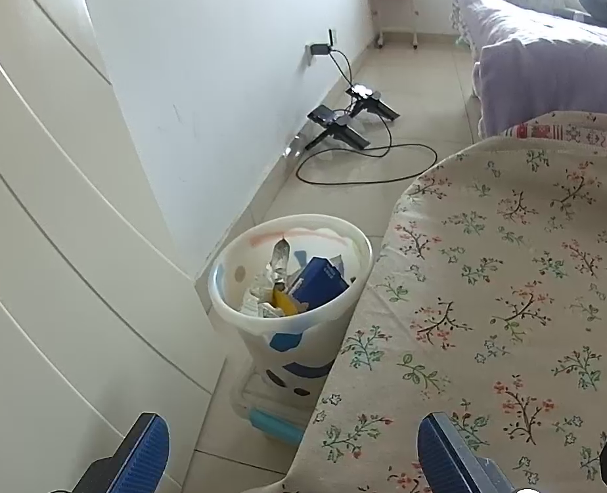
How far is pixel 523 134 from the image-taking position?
454mm

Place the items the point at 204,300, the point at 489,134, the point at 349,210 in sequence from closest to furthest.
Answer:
the point at 489,134 < the point at 204,300 < the point at 349,210

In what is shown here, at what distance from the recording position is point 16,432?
0.271 metres

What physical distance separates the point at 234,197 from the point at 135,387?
58.9 centimetres

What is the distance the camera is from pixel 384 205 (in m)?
1.107

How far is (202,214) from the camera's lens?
84.5 centimetres

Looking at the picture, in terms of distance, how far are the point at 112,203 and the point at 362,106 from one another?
51.57 inches

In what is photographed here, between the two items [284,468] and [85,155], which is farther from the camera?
[284,468]

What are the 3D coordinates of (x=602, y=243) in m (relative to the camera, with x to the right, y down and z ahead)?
(0.370, -0.021, 0.404)

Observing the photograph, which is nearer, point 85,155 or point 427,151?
point 85,155

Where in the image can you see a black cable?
(383, 175)

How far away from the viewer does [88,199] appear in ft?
1.306

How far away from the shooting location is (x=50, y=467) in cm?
30.3

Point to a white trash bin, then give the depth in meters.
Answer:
(285, 323), 0.391 meters

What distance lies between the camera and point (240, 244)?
522 mm

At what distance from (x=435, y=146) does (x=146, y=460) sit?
1435 mm

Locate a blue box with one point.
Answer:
(318,281)

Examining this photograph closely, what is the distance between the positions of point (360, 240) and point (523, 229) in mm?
203

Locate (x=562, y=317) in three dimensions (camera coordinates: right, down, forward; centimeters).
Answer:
(25.3, 5.9, 33.2)

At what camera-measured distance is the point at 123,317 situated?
45.4 cm

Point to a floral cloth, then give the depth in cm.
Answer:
(571, 291), 35.6 cm
